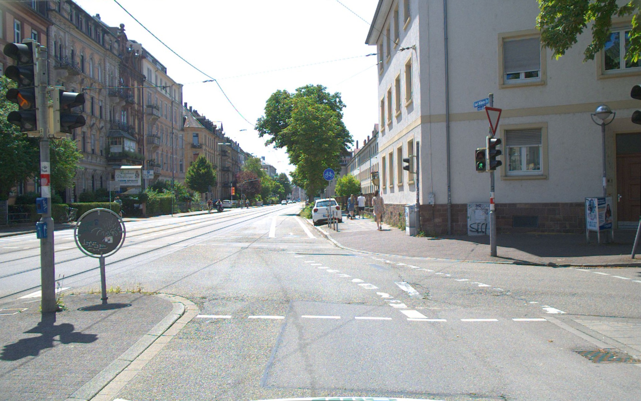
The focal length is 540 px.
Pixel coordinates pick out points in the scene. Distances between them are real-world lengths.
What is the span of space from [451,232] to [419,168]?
247cm

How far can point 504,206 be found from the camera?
1847cm

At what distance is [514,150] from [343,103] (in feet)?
139

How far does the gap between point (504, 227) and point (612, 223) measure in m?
3.85

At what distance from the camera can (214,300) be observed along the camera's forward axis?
8016 mm

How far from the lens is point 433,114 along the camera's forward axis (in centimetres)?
1926

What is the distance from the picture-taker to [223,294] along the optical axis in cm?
856

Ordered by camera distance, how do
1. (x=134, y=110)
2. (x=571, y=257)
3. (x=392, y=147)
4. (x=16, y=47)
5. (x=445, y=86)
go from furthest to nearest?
(x=134, y=110) → (x=392, y=147) → (x=445, y=86) → (x=571, y=257) → (x=16, y=47)

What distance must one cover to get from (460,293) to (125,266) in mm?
7693

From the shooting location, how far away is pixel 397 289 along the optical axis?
913 centimetres

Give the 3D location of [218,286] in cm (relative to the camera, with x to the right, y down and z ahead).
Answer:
(-185, 146, 930)

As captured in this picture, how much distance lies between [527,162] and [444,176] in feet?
9.24

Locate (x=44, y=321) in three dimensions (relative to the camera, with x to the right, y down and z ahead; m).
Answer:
(-3.41, 1.43, 6.53)

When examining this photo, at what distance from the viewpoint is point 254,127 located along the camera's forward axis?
56858 millimetres

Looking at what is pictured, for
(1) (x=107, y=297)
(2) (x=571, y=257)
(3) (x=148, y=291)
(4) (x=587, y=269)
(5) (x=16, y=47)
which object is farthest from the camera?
(2) (x=571, y=257)

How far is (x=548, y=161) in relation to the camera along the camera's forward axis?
1803 cm

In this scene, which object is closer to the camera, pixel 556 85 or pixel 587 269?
pixel 587 269

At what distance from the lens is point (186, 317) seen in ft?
22.7

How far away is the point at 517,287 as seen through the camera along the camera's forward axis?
9.25 m

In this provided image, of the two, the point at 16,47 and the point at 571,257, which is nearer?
the point at 16,47

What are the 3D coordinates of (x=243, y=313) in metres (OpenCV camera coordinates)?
(-1.11, 1.50, 7.27)

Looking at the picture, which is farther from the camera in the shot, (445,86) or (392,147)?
(392,147)

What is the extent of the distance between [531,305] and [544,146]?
37.7 ft
